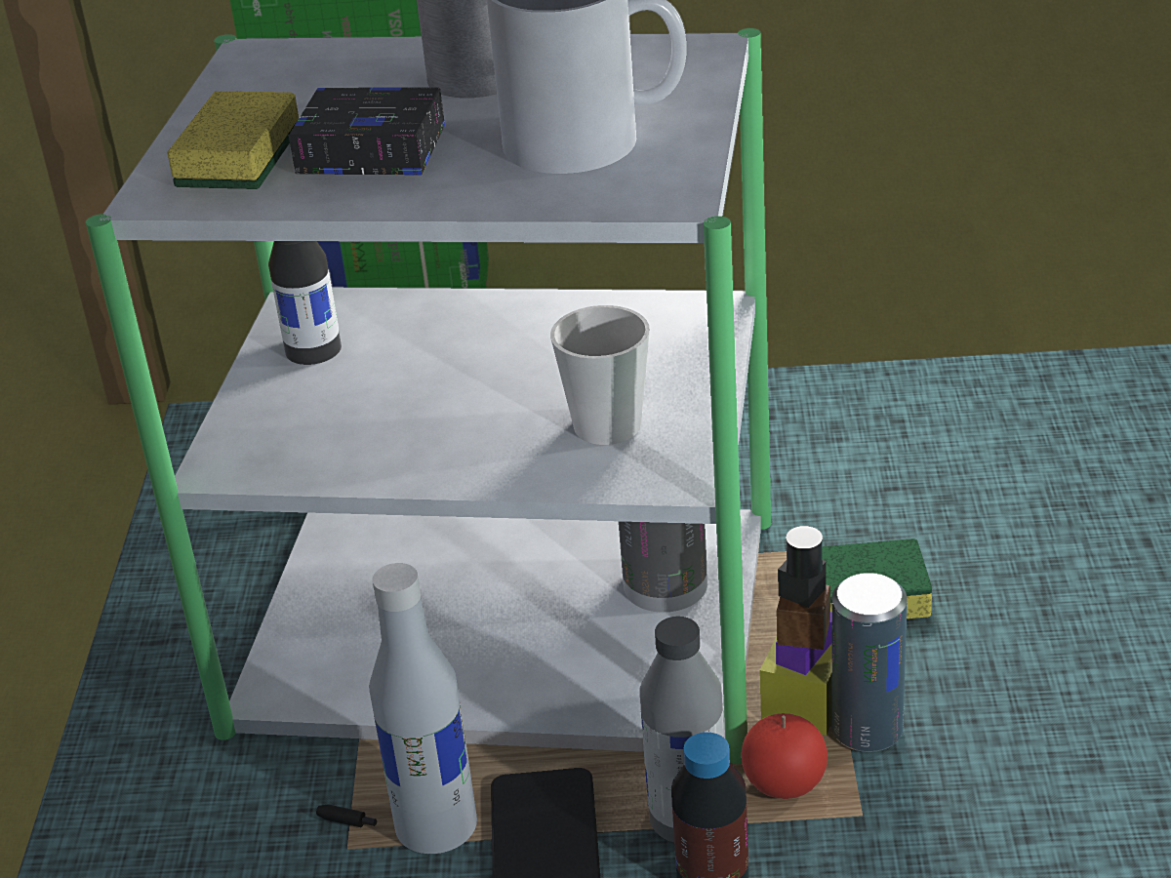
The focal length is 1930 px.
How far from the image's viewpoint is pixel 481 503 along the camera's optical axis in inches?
52.28

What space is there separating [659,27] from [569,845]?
3707 millimetres

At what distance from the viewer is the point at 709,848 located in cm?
129.1

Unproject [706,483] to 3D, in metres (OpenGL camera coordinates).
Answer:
(0.083, -0.031, -1.324)

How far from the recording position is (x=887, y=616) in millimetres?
1351

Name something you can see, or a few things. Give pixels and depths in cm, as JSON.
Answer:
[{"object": "bottle", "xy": [709, 812], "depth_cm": 127.3}, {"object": "box", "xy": [367, 131], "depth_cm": 124.7}]

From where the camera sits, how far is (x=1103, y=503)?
5.414 ft

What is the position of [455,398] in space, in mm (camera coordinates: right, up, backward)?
(-97, 30, -1433)

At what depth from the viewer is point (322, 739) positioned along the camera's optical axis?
4.863 ft

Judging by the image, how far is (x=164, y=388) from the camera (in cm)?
358.5

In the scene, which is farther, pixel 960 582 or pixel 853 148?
pixel 853 148

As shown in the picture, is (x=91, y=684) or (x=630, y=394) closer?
(x=630, y=394)

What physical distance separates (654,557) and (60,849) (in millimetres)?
497

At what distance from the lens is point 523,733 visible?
1451 millimetres

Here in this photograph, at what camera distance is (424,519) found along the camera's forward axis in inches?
66.00

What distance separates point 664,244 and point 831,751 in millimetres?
2577

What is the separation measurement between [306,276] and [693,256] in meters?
2.49

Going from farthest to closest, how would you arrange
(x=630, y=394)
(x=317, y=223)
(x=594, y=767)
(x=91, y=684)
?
1. (x=91, y=684)
2. (x=594, y=767)
3. (x=630, y=394)
4. (x=317, y=223)
